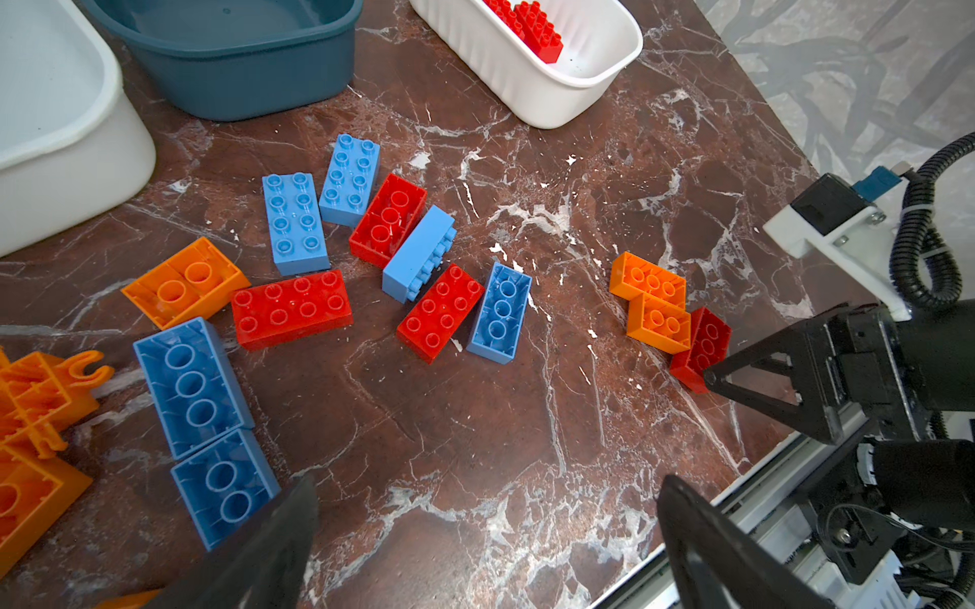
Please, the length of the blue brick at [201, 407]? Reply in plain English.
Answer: Approximately 2.5 in.
